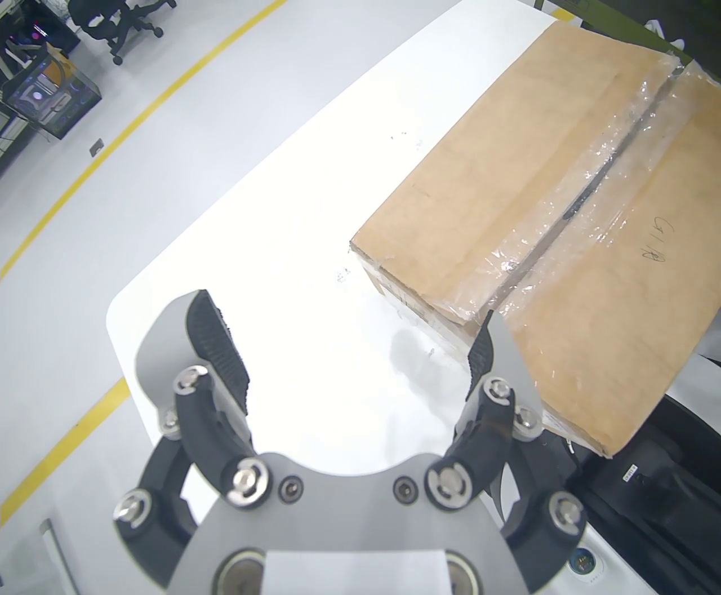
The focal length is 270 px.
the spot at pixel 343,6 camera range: 144 centimeters
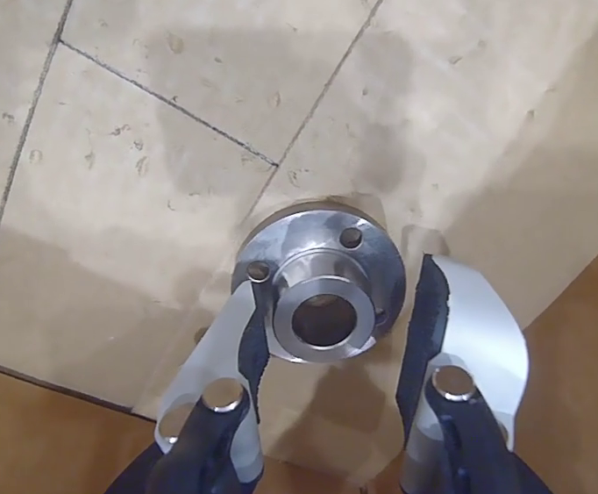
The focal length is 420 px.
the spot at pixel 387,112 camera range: 11 centimeters
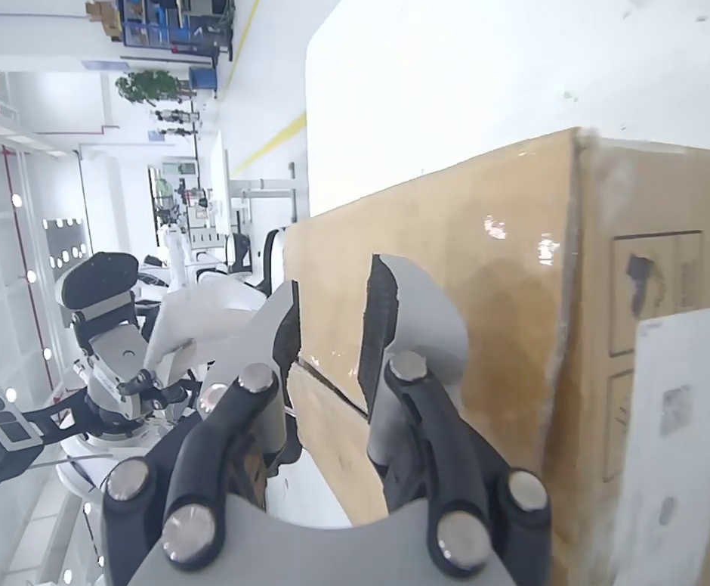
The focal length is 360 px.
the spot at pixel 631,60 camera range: 21 centimeters
